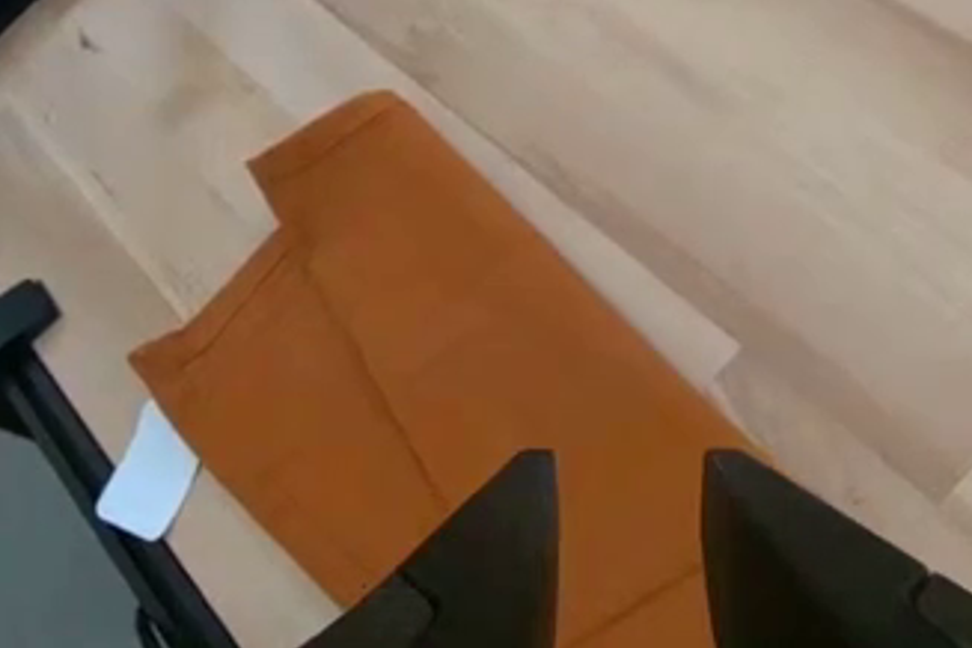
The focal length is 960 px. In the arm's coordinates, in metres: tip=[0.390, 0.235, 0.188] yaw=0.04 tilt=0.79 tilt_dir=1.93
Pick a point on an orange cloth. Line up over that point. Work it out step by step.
Orange cloth: at (459, 423)
Spot straight below the gripper: (795, 624)
Error right in the image ≈ -0.109 m
Error up in the image ≈ 0.070 m
Image right, in the arm's axes = (cos(yaw), sin(yaw)) = (cos(0.04), sin(0.04)) = (0.999, 0.040)
Image up, in the arm's axes = (-sin(yaw), cos(yaw)) = (-0.040, 0.999)
Move = error right × image right + error up × image up = -0.109 × (0.999, 0.040) + 0.070 × (-0.040, 0.999) = (-0.112, 0.066) m
Target = tip + move = (0.390, 0.235) + (-0.112, 0.066) = (0.278, 0.301) m
Distance to move = √((-0.112)² + 0.066²) = 0.130 m
Lined up before moving (within 0.02 m)? 0.130 ≥ 0.02, so no
